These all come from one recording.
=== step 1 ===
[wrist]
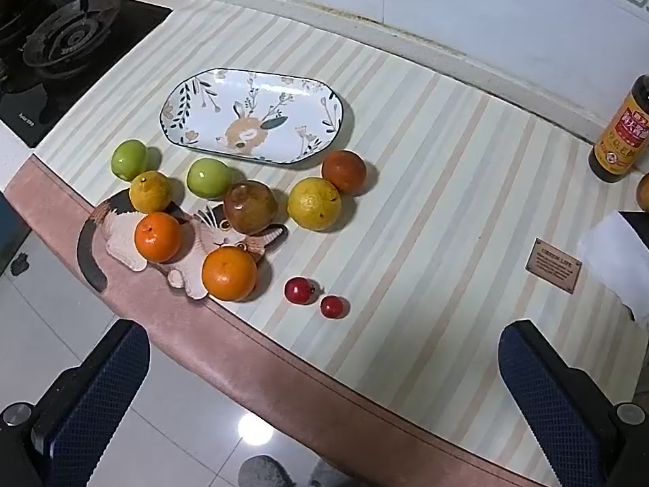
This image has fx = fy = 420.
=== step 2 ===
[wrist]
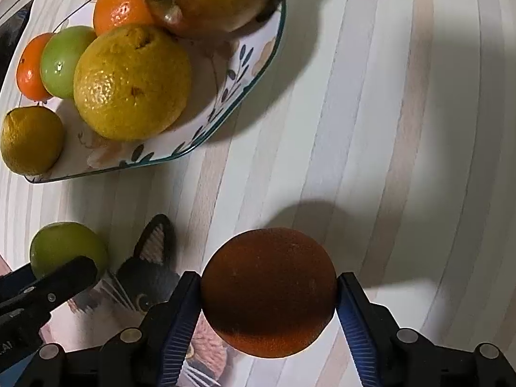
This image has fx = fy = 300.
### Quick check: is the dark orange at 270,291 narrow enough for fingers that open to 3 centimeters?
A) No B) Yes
A) No

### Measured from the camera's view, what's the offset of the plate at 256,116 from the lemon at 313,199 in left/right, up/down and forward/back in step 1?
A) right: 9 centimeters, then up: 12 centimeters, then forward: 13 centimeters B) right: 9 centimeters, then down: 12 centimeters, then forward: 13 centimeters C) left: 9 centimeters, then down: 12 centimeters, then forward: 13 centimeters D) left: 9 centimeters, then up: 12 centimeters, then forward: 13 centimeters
D) left: 9 centimeters, then up: 12 centimeters, then forward: 13 centimeters

